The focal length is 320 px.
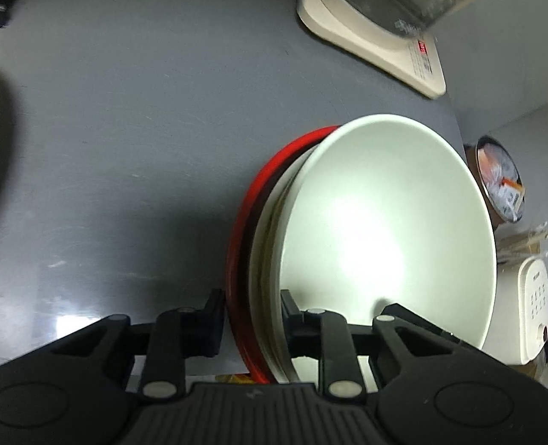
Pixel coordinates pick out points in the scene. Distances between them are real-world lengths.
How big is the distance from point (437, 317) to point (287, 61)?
0.256 metres

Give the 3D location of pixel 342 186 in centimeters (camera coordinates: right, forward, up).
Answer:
(3.9, 17.7, 2.1)

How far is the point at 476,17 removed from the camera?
39.4 centimetres

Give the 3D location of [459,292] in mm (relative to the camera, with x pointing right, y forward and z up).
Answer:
(119, 173, -45)

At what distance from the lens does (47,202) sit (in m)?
0.174

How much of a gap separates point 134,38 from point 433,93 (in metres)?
0.345

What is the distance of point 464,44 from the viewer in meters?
0.471

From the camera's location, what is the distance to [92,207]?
0.186 metres

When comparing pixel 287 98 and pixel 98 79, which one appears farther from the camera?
pixel 287 98

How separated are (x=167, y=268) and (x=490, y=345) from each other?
1.803ft

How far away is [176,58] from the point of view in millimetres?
234

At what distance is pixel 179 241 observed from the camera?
8.12 inches

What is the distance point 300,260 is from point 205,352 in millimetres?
90

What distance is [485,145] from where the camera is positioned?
0.636 meters

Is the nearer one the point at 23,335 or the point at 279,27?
the point at 23,335

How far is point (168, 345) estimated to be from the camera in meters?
0.075

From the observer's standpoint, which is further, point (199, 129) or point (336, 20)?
point (336, 20)
